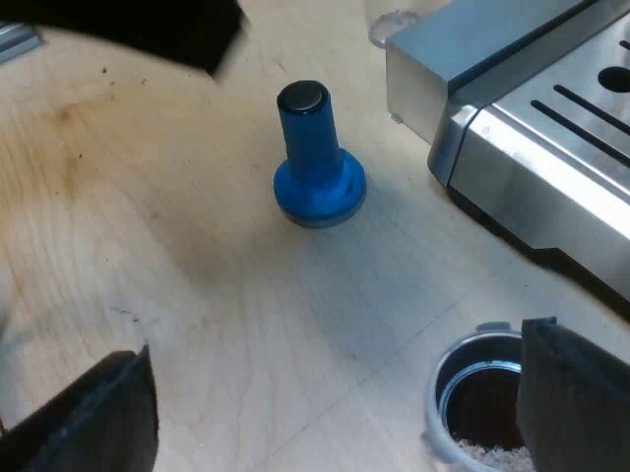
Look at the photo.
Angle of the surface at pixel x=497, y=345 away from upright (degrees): 21
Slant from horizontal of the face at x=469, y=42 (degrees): 1
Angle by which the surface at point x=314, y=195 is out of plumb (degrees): 42
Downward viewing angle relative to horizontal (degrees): 52
